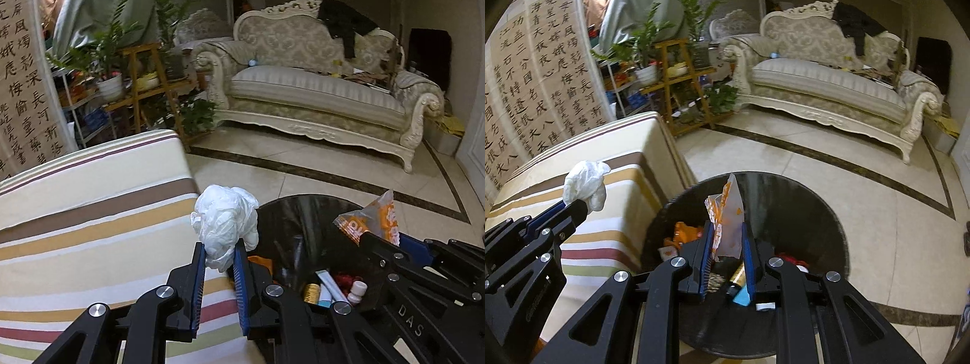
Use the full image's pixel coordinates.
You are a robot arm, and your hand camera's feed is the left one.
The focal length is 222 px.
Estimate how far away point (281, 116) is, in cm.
141.9
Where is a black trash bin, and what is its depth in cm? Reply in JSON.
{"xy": [292, 219], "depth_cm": 32.3}
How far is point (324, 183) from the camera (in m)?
1.173
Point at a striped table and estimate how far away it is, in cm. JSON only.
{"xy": [53, 240], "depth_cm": 20.1}
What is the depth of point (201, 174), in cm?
129.2
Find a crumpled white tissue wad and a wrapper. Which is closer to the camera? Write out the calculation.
Crumpled white tissue wad: pixel (227, 226), depth ≈ 11.3 cm
Wrapper: pixel (375, 219), depth ≈ 13.9 cm
Depths: 11.3 < 13.9
Closer: crumpled white tissue wad
